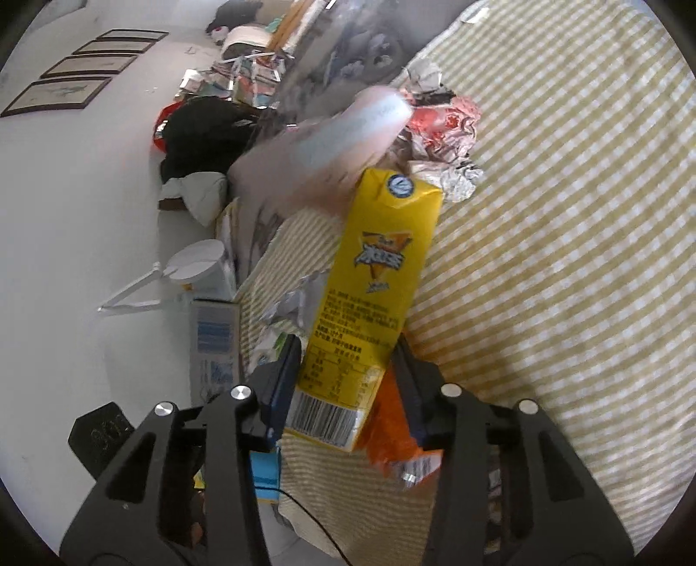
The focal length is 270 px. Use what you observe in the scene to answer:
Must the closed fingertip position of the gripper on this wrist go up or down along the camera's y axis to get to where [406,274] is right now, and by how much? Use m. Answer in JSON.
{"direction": "up", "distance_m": 0.036}

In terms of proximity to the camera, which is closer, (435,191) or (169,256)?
(435,191)

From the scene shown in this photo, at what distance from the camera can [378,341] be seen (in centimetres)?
11.0

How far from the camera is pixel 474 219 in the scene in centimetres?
15.0

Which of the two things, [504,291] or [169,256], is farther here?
[169,256]

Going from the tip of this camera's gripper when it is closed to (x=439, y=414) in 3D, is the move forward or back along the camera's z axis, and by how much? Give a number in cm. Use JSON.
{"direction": "back", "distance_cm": 5.9}

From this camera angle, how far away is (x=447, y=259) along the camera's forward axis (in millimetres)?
166

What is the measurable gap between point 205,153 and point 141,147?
455mm

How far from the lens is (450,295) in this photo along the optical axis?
6.42 inches

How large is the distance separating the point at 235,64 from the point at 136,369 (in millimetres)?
1642

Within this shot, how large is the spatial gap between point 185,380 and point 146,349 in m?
0.128

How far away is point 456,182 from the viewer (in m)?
0.133

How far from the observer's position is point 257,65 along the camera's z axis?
112.3cm

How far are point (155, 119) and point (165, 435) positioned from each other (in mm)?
1402

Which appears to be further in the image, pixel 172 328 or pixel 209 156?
pixel 209 156

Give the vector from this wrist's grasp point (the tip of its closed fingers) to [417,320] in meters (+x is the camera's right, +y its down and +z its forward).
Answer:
(0.050, -0.003, 0.054)

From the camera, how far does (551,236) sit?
0.111 meters

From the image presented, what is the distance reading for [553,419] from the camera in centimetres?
9.8

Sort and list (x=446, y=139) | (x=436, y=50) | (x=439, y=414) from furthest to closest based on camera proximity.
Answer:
1. (x=436, y=50)
2. (x=446, y=139)
3. (x=439, y=414)

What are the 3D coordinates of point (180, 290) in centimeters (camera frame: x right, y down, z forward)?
(-39.7, 4.2, 55.7)

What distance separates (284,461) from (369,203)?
0.434 m

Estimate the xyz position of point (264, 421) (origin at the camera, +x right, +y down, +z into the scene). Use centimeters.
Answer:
(-2.4, 4.5, 7.0)

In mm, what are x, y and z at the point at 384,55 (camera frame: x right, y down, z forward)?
(41, -229, 212)

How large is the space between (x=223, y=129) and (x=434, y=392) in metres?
0.850

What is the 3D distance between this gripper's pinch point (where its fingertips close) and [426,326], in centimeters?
7.3

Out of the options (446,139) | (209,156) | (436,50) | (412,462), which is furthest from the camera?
(209,156)

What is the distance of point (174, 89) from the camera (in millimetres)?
1044
